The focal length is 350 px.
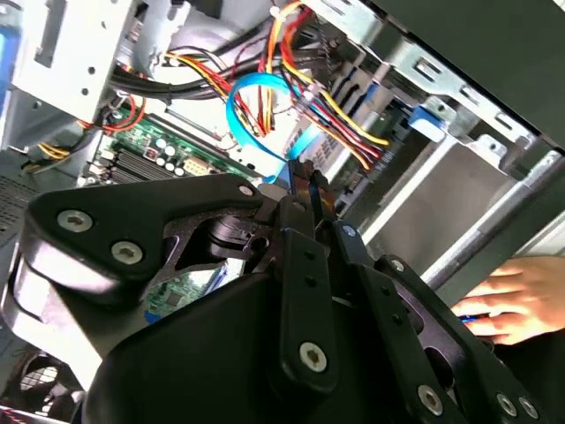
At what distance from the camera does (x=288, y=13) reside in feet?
0.608

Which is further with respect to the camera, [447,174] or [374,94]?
[447,174]

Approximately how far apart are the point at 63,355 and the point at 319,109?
0.438 feet

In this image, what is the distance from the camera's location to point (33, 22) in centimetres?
13.7

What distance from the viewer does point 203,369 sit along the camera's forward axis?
61 mm

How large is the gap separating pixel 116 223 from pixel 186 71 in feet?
0.831

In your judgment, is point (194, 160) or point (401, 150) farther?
point (194, 160)

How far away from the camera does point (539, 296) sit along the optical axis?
38.3cm

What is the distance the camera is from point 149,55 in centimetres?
23.9

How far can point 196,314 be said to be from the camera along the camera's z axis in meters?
0.071

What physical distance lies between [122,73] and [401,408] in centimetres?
24.0

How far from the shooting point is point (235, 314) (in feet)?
0.246

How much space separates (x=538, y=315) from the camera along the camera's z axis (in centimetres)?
38.4

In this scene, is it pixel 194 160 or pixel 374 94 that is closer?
pixel 374 94

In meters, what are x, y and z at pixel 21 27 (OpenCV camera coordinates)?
(-0.103, -0.073, 0.138)

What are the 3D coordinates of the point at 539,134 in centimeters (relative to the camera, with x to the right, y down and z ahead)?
(11.9, -3.5, 15.9)

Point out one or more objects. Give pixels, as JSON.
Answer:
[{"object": "looping blue data cable", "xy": [257, 98]}]

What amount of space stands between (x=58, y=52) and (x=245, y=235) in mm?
113
